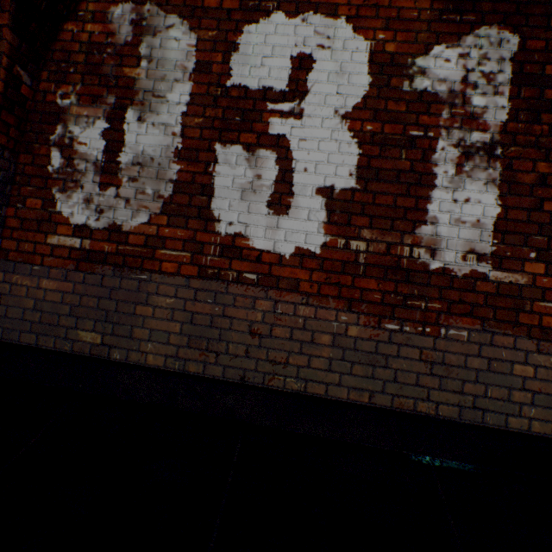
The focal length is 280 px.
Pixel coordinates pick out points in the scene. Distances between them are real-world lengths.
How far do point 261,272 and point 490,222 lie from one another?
172 centimetres

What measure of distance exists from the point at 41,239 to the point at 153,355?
53.6 inches

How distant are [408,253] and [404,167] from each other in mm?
649

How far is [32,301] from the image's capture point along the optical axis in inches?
89.3

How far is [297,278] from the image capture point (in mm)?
2105

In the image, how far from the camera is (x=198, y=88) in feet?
7.38

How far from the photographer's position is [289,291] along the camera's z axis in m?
2.11

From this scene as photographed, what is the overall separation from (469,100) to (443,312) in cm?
160

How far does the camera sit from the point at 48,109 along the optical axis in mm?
2344

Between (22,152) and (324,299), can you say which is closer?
(324,299)

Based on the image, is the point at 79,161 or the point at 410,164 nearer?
the point at 410,164

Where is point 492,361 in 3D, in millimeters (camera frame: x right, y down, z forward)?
(1547, 612, 1968)

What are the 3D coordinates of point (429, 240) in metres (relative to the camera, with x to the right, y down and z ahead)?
(1.14, -0.26, 2.04)

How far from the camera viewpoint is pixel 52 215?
229cm

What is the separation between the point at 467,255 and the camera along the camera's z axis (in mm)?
2018

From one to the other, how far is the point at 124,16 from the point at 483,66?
2917 millimetres

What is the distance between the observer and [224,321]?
7.00 ft

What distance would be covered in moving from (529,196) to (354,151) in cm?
129

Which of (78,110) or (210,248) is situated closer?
(210,248)

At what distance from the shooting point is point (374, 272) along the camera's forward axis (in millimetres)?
2062

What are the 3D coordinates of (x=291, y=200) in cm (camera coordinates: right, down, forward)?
(12, -59, 214)
